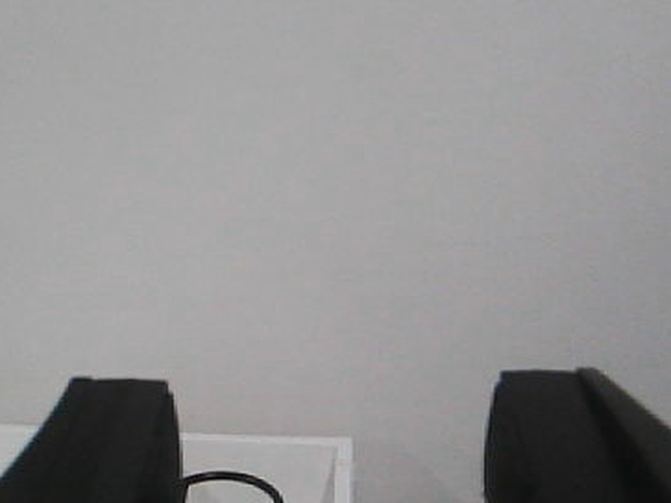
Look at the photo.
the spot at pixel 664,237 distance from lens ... 27.4 in
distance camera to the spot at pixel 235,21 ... 26.1 in
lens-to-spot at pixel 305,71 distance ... 26.4 in
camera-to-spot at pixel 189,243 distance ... 28.0 in
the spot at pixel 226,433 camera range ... 29.8 in
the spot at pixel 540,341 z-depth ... 28.5 in
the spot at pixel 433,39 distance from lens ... 26.0 in
